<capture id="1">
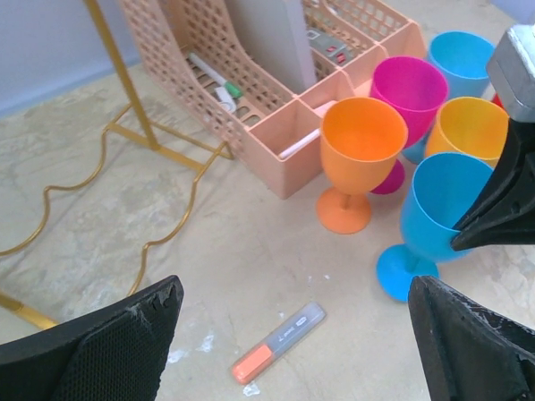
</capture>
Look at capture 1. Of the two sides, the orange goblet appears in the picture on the right.
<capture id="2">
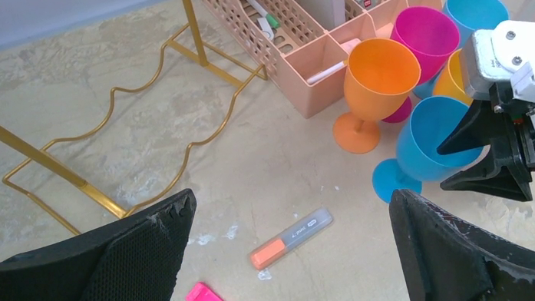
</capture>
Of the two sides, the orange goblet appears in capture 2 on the right.
